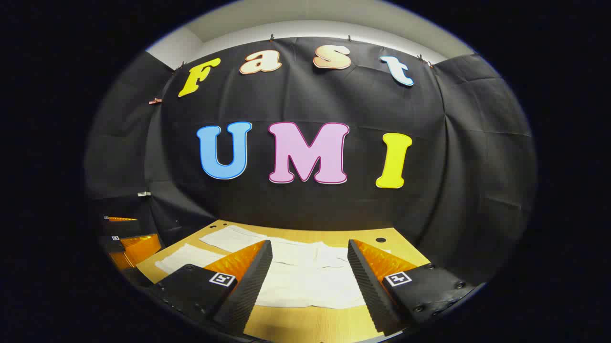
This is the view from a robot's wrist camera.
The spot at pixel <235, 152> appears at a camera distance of 66.7 centimeters.
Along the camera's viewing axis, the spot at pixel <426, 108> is 59.6 centimeters out.
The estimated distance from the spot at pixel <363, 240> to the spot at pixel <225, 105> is 105.2 centimeters.
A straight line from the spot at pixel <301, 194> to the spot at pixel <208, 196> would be 53.2 centimeters long.
